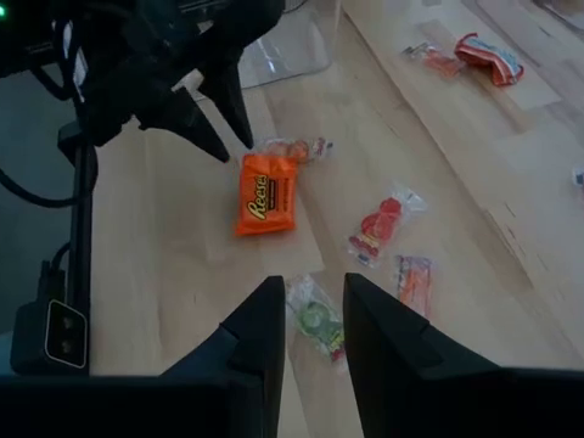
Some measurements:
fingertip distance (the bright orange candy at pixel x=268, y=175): 25 cm
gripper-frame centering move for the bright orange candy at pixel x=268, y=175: left 1 cm and down 3 cm
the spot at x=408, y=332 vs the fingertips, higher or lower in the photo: lower
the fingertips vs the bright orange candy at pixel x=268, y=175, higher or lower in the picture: lower
